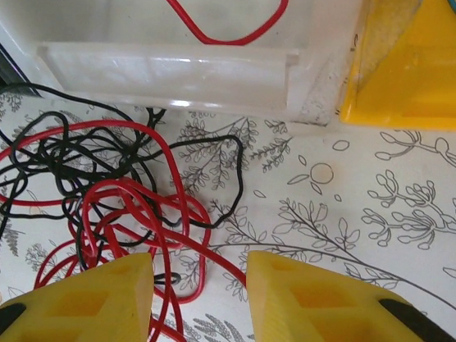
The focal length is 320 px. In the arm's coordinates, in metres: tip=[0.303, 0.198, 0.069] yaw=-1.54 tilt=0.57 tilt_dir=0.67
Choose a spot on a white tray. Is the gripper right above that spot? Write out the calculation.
White tray: pixel (169, 75)
Going straight down, the gripper lands at: (242, 223)
Offset right in the image ≈ -0.015 m
Offset up in the image ≈ 0.059 m
Image right, in the arm's axes = (cos(yaw), sin(yaw)) = (cos(-1.54), sin(-1.54)) = (0.031, -1.000)
Image up, in the arm's axes = (-sin(yaw), cos(yaw)) = (1.000, 0.031)
Move = offset right * image right + offset up * image up = -0.015 * (0.031, -1.000) + 0.059 * (1.000, 0.031) = (0.059, 0.017) m
New position = tip + move = (0.303, 0.198) + (0.059, 0.017) = (0.362, 0.215) m
Length of the move = sqrt(0.059^2 + 0.017^2) = 0.061 m
Lined up (within 0.02 m)? 0.061 >= 0.02, so no
